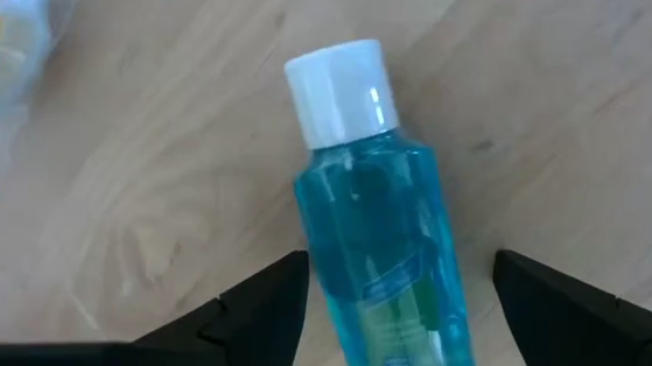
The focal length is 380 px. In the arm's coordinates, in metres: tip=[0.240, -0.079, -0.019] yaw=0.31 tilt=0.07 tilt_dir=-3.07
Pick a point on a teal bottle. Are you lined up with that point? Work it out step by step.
Teal bottle: pixel (380, 252)
Going straight down, the gripper lands at: (400, 263)
Gap right in the image ≈ -0.005 m
Gap up in the image ≈ 0.015 m
Image right, in the arm's axes = (cos(yaw), sin(yaw)) = (cos(0.31), sin(0.31)) = (0.952, 0.305)
Image up, in the arm's axes = (-sin(yaw), cos(yaw)) = (-0.305, 0.952)
Move = gap right × image right + gap up × image up = -0.005 × (0.952, 0.305) + 0.015 × (-0.305, 0.952) = (-0.009, 0.013) m
Target = tip + move = (0.240, -0.079) + (-0.009, 0.013) = (0.231, -0.066) m
Distance to move = √((-0.009)² + 0.013²) = 0.016 m
Lined up (within 0.02 m)? 0.016 < 0.02, so yes
